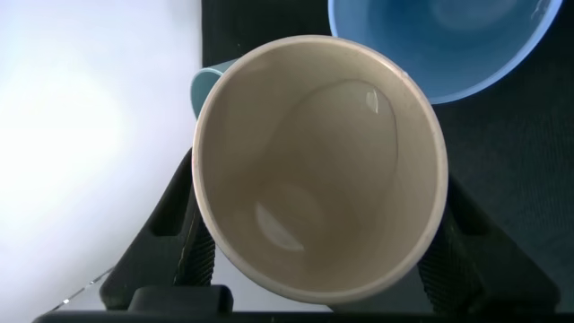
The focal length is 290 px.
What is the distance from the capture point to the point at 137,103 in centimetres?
35.2

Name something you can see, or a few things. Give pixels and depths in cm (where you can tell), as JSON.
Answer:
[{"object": "blue cup", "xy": [439, 45], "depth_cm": 18.2}, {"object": "sage green cup", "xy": [204, 85]}, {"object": "little clear water", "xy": [278, 229]}, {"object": "cream-beige cup", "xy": [318, 170]}]

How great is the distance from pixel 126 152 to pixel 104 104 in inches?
2.84

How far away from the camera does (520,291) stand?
0.06 m

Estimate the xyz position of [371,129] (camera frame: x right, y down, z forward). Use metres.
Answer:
(0.032, -0.011, 0.102)

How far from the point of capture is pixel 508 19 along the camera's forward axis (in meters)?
0.16

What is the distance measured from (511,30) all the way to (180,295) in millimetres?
203

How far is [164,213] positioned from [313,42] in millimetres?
66

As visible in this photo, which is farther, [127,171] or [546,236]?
[127,171]

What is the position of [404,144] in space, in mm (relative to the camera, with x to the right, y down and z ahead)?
(39, -5, 92)

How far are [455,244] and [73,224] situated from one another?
45.0 cm

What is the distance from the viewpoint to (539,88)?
0.17 meters

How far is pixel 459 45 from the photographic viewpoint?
0.584 ft

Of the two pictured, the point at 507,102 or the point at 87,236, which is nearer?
the point at 507,102

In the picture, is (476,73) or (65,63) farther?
(65,63)

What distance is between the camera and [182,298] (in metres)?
0.06

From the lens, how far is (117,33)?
304 mm

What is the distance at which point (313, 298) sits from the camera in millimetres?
64
